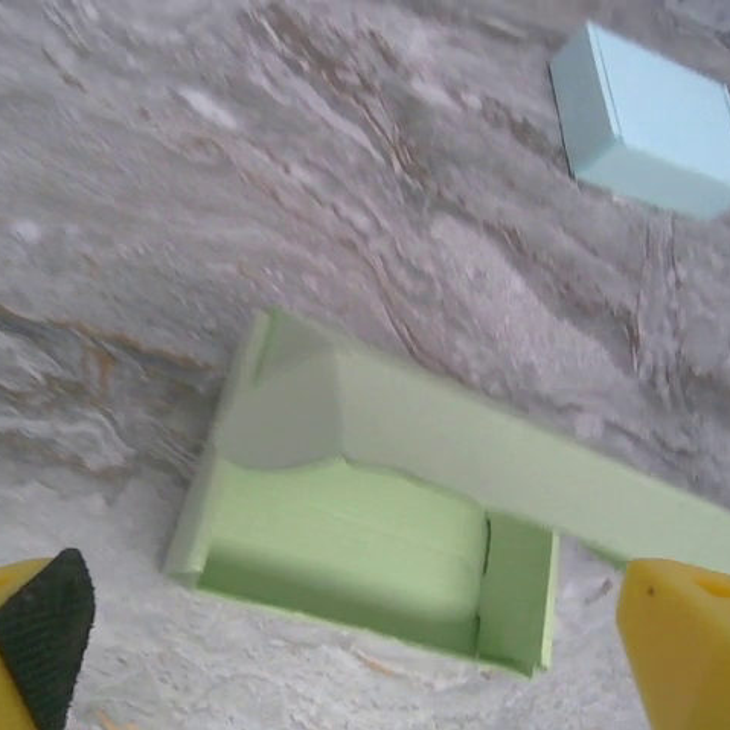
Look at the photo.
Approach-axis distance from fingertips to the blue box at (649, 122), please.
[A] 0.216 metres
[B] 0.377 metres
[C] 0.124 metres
B
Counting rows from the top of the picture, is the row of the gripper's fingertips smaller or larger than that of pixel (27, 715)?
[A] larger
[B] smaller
B
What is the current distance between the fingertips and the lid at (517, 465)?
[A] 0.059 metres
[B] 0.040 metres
A
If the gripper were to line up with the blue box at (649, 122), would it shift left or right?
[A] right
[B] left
A
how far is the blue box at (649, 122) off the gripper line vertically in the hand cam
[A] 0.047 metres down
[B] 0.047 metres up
B
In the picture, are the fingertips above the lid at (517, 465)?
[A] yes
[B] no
B
